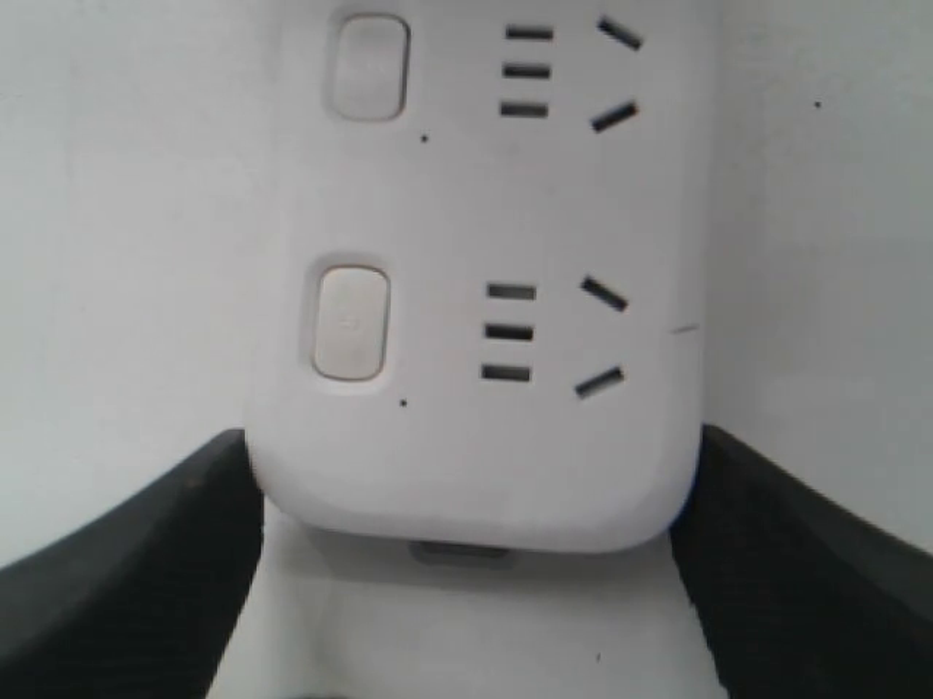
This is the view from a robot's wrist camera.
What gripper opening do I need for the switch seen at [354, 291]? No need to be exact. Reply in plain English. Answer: From the image, the width of the switch seen at [354, 291] is estimated at 11 mm.
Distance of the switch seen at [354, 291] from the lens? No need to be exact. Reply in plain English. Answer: The switch seen at [354, 291] lies at roughly 113 mm from the camera.
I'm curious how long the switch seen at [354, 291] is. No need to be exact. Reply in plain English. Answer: The longest visible dimension of the switch seen at [354, 291] is 18 mm.
